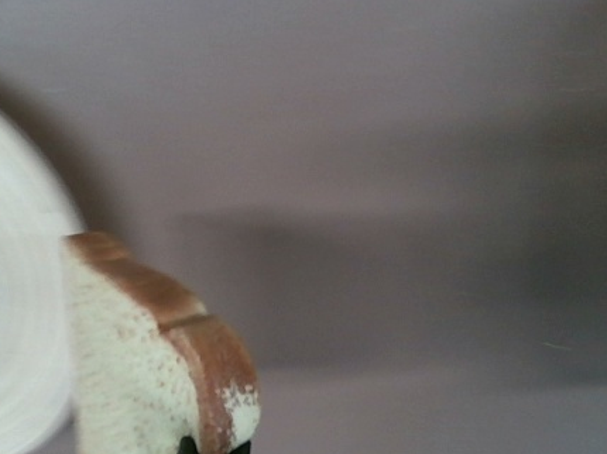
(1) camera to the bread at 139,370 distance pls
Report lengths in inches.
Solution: The bread at 139,370 sits about 6.6 inches away.
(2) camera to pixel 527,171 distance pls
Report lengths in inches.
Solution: Pixel 527,171 sits about 14.3 inches away.
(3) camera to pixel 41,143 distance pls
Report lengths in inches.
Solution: Pixel 41,143 sits about 13.4 inches away.
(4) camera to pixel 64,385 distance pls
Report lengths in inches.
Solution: Pixel 64,385 sits about 13.9 inches away.
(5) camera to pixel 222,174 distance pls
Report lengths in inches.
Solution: Pixel 222,174 sits about 13.8 inches away.
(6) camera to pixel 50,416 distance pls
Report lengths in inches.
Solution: Pixel 50,416 sits about 14.3 inches away.
